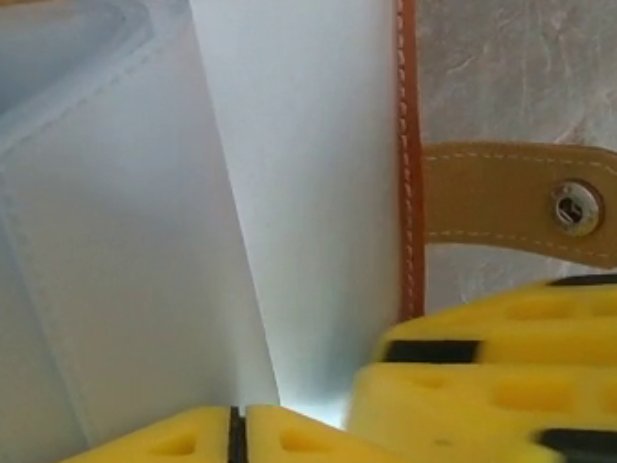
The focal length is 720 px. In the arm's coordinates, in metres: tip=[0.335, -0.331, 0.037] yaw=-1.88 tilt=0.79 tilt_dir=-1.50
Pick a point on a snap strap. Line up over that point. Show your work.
Snap strap: at (539, 205)
Going straight down, the gripper lands at: (133, 380)
Offset right in the image ≈ 0.064 m
Offset up in the image ≈ 0.023 m
Image right, in the arm's axes = (cos(yaw), sin(yaw)) = (cos(-1.88), sin(-1.88)) = (-0.304, -0.953)
Image up, in the arm's axes = (-sin(yaw), cos(yaw)) = (0.953, -0.304)
Move = offset right · image right + offset up · image up = 0.064 · (-0.304, -0.953) + 0.023 · (0.953, -0.304) = (0.002, -0.068) m
New position = tip + move = (0.335, -0.331) + (0.002, -0.068) = (0.337, -0.399) m
Distance to move = √(0.002² + (-0.068)²) = 0.068 m
Lined up before the move (within 0.02 m)? 0.068 ≥ 0.02, so no
